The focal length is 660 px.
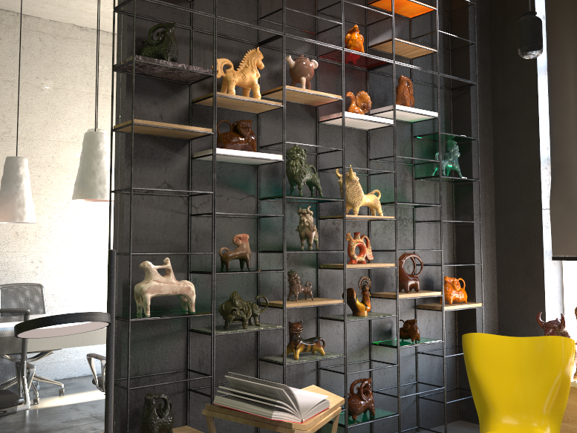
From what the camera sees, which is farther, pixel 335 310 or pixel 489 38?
pixel 489 38

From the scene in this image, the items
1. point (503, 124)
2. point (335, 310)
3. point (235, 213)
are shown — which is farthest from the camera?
point (503, 124)

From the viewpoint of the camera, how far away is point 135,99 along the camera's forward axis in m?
3.71

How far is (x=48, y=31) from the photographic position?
11.5 feet

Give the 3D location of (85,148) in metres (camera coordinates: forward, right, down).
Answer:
(3.59, -1.10, -0.37)

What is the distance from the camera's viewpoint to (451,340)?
17.6 feet

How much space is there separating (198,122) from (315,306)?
1.34m

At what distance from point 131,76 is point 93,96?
0.80 feet

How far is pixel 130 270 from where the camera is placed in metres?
3.37

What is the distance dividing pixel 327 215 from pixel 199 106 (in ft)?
3.97

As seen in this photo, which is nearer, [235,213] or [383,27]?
[235,213]

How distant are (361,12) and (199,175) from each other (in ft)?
6.26

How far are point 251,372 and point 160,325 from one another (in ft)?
2.33

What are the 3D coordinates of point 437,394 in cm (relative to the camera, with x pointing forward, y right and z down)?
(522, 118, 141)

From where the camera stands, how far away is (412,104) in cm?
489

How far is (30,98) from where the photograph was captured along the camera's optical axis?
3.42 metres

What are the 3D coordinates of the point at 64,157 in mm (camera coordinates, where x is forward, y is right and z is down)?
(3523, -1192, -313)

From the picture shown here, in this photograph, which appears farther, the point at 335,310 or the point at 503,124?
the point at 503,124

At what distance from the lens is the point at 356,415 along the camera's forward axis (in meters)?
4.39

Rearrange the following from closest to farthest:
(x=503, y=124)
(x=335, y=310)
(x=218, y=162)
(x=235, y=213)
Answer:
(x=235, y=213)
(x=218, y=162)
(x=335, y=310)
(x=503, y=124)

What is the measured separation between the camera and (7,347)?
3.32 meters

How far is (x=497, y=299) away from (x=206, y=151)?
2968 mm

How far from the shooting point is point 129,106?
3.69 meters
